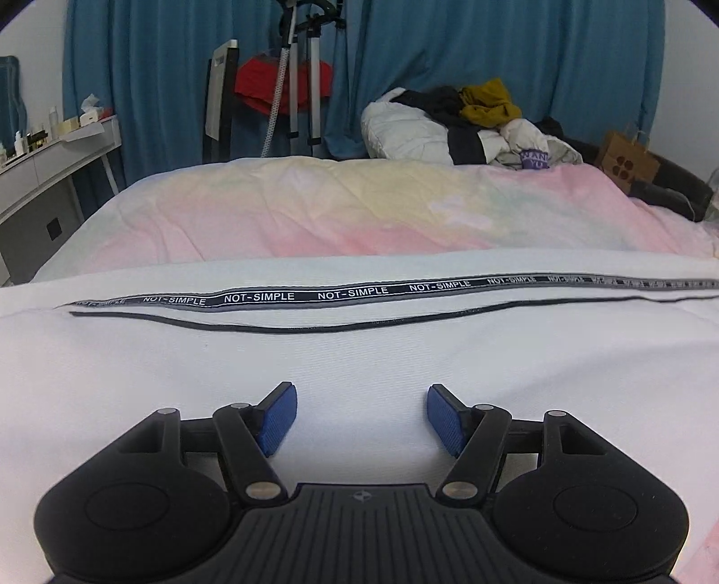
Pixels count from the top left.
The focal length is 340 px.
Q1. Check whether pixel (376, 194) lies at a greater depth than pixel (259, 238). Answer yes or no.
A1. Yes

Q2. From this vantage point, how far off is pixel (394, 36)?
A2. 1019 millimetres

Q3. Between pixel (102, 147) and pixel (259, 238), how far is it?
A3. 1358 millimetres

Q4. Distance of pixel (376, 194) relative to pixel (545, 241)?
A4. 211 millimetres

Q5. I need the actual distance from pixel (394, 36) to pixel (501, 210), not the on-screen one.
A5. 1191 millimetres

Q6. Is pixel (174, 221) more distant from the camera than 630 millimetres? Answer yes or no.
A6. No

